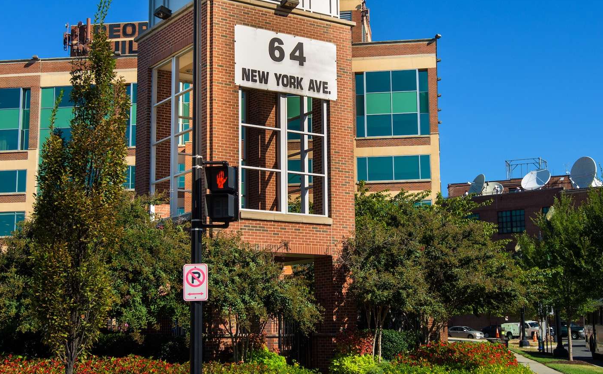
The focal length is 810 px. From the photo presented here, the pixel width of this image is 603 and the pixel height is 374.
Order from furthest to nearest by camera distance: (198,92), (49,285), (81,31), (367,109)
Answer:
1. (81,31)
2. (367,109)
3. (198,92)
4. (49,285)

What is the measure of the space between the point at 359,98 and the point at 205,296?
4174cm

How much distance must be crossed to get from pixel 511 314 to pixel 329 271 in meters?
8.68

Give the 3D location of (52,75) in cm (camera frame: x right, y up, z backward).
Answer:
(-1770, 797, -5633)

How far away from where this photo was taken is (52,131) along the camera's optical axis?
11675 millimetres

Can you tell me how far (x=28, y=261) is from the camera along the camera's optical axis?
1637cm

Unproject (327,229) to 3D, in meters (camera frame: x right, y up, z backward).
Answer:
(0.72, -1.19, -22.76)

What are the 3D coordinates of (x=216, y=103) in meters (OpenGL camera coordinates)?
(-2.25, 2.20, -21.08)

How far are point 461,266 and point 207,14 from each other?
992 centimetres

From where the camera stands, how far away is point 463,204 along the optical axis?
3726cm

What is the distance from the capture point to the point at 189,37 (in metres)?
22.4

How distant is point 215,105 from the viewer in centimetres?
2107

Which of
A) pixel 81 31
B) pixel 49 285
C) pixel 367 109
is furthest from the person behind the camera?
pixel 81 31

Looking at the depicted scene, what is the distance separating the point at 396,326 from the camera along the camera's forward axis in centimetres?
2454

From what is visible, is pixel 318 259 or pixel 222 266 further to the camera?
pixel 318 259

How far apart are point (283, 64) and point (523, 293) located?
965cm

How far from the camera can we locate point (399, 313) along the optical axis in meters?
24.2

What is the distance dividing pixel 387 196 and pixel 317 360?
16.0 meters

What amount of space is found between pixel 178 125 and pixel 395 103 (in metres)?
29.3

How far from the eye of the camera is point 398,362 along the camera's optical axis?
72.5 feet

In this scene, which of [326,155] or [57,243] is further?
[326,155]

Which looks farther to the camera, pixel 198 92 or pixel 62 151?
pixel 198 92

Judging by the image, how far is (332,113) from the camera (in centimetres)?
2352
